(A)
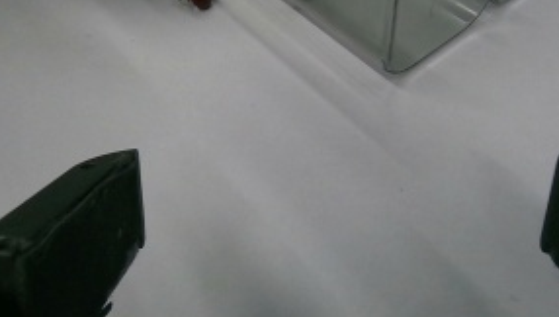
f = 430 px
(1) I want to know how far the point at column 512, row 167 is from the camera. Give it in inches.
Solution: 5.2 inches.
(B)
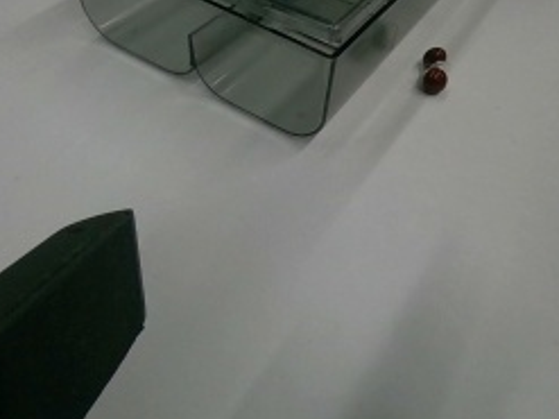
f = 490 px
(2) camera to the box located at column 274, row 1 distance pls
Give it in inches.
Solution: 6.6 inches.
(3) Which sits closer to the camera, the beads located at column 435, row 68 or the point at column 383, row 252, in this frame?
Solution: The point at column 383, row 252.
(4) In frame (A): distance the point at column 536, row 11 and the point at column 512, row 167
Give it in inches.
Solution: 3.2 inches.
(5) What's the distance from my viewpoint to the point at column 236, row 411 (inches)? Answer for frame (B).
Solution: 5.5 inches.
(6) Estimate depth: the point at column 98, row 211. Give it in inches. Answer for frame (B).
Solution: 7.0 inches.
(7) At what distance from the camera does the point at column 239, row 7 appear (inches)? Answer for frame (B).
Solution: 6.8 inches.
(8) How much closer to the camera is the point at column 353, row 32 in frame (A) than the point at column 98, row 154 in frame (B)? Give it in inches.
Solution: 1.2 inches.
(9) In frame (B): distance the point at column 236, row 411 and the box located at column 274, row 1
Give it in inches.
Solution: 5.2 inches.
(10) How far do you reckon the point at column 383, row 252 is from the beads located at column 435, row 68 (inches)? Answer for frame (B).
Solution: 3.9 inches.
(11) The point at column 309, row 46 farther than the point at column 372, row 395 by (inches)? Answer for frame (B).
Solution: 0.9 inches.
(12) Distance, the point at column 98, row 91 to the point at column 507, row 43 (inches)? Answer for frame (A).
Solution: 6.5 inches.
